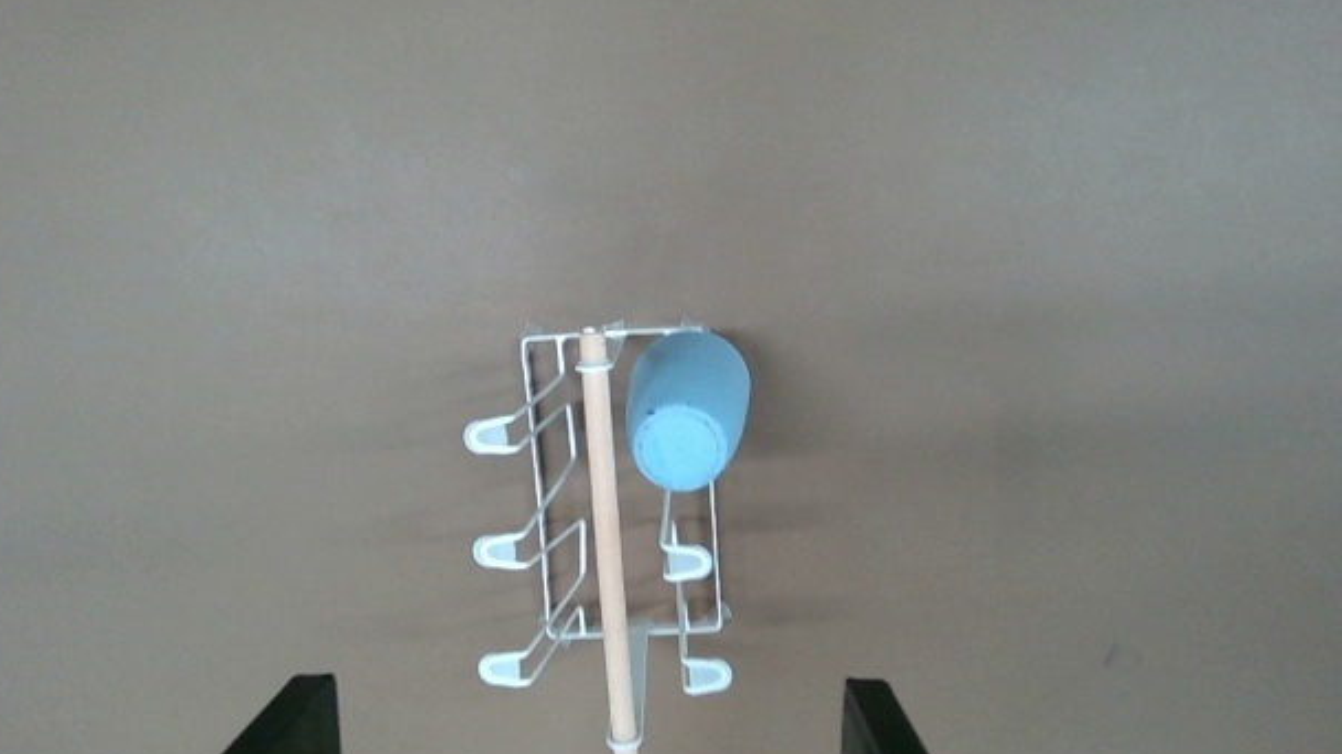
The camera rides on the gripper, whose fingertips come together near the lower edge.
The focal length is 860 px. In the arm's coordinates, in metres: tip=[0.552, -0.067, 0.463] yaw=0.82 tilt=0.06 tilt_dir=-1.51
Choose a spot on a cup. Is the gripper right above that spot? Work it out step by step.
Cup: at (686, 417)
Going straight down, the gripper lands at: (647, 447)
Gap right in the picture: about 0.022 m
Gap up in the picture: about 0.016 m
Picture right, in the arm's axes = (cos(yaw), sin(yaw)) = (cos(0.82), sin(0.82)) = (0.682, 0.731)
Picture up, in the arm's axes = (-sin(yaw), cos(yaw)) = (-0.731, 0.682)
Move = gap right * picture right + gap up * picture up = 0.022 * (0.682, 0.731) + 0.016 * (-0.731, 0.682) = (0.003, 0.027) m
New position = tip + move = (0.552, -0.067) + (0.003, 0.027) = (0.555, -0.040) m
Length of the move = sqrt(0.003^2 + 0.027^2) = 0.027 m
Lined up (within 0.02 m)? 0.027 >= 0.02, so no
